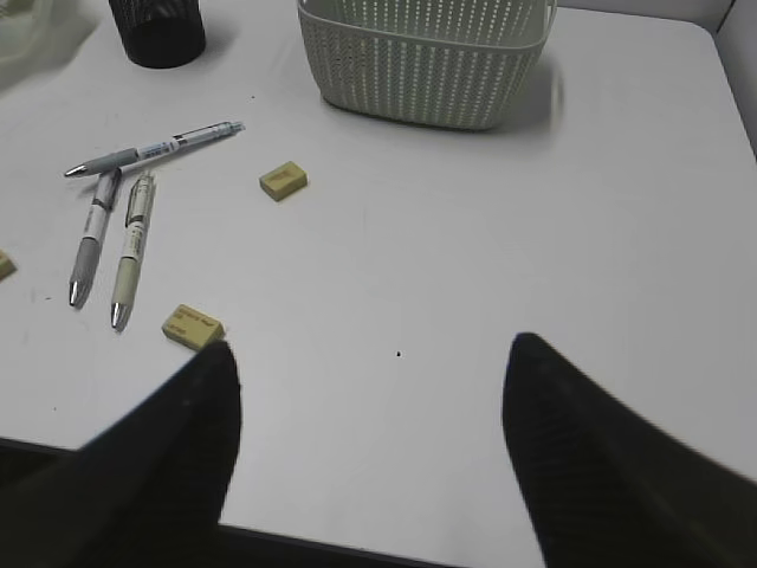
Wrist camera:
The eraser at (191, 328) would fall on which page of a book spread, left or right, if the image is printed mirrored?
right
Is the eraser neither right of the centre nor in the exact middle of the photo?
yes
